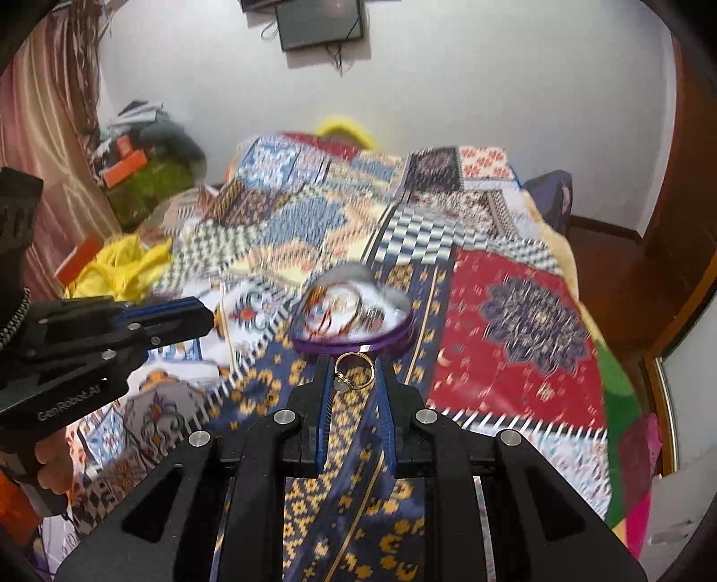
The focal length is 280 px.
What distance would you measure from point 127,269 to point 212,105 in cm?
126.3

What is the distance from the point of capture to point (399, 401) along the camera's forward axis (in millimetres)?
87

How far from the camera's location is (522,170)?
1153mm

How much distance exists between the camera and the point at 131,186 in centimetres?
112.2

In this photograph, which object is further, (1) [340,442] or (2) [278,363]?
(2) [278,363]

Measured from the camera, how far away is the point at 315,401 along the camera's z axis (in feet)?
0.285

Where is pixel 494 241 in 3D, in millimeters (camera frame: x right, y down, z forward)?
(211, -80, 359)

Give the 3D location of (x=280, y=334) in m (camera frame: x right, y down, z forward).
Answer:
(-0.066, 0.037, 0.257)

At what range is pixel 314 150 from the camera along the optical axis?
2.049 ft

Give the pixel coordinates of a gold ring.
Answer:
[355,372]

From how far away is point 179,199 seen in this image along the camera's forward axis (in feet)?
3.234

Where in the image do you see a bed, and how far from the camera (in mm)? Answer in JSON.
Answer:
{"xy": [516, 313], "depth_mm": 219}

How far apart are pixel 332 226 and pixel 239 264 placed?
0.427ft

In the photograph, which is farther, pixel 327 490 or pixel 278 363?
pixel 278 363

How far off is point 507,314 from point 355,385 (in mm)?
147

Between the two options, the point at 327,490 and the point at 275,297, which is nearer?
the point at 327,490

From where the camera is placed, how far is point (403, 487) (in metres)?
0.138

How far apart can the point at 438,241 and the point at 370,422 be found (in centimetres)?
22.7

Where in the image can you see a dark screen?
[321, 22]

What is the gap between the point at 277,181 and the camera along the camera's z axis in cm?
58.0
